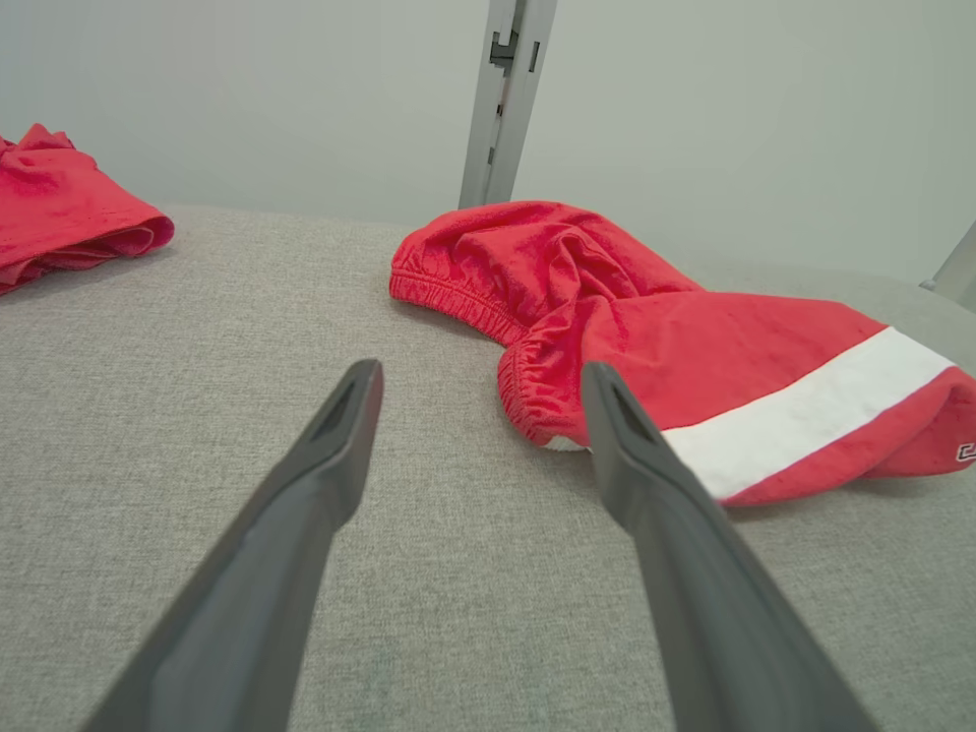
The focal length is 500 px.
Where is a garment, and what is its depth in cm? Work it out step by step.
Pixel: (689, 345)
Edge pixels: (391, 265), (955, 471)
Apparent span = √((955 - 391)² + (471 - 265)²) = 600 px
Physical span ≈ 30.5 cm
Depth = focal length · physical span / apparent span = 500 · 30.5 / 600 = 25.4 cm
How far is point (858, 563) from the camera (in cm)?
21.3
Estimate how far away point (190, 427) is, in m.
0.207
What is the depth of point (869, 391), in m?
0.237
